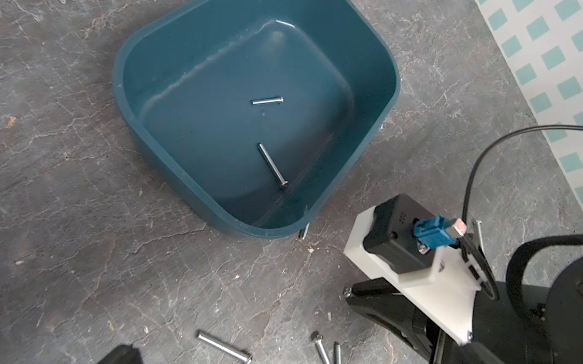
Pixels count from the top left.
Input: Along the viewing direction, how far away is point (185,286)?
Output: Approx. 23.3 cm
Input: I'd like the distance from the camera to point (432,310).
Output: Approx. 19.6 cm
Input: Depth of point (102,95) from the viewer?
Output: Approx. 24.8 cm
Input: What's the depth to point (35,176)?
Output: Approx. 21.3 cm
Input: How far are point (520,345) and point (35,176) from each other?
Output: Approx. 32.2 cm
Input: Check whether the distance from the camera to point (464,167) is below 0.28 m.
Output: No
